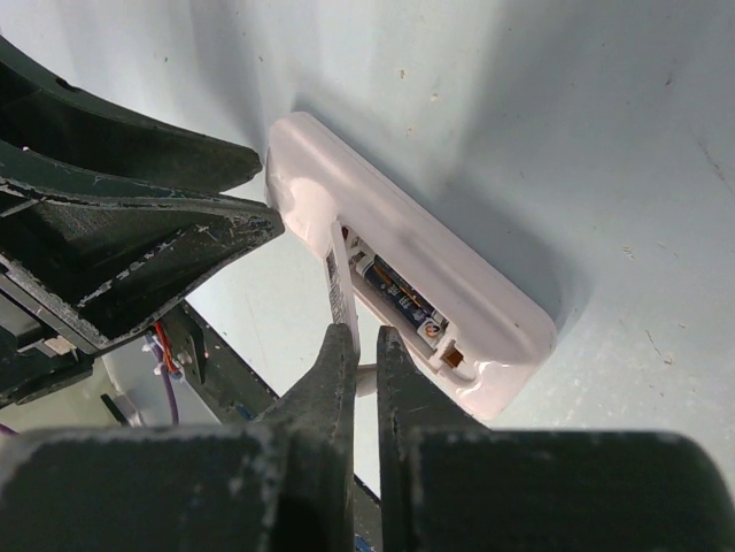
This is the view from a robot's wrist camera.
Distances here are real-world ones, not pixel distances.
line length the spot at (530, 243) to the spot at (365, 429) - 92 mm
depth to the spot at (231, 327) - 351 mm
lens-to-spot at (481, 389) distance - 148 mm
